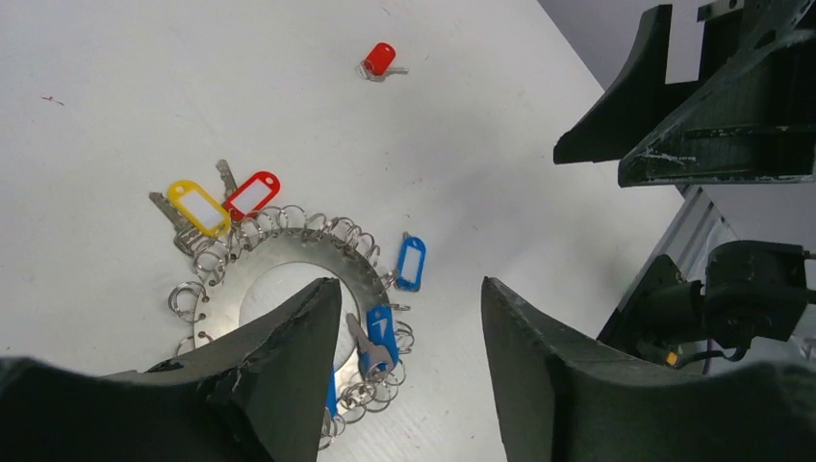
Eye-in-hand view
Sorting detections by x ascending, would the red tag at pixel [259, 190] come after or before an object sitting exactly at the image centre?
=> before
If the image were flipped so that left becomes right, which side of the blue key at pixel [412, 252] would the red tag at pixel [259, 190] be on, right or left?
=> right
